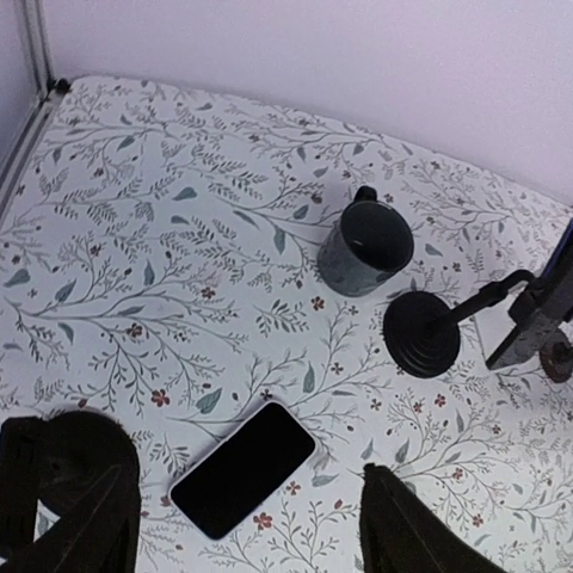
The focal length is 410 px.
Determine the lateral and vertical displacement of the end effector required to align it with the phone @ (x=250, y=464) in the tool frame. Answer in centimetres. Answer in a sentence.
The sideways and vertical offset from the gripper's axis to the phone @ (x=250, y=464) is 0.1 centimetres right and 23.5 centimetres down.

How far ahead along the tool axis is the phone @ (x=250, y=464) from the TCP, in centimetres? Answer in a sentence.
The along-axis distance from the fingertips to the phone @ (x=250, y=464) works out to 19.5 centimetres.

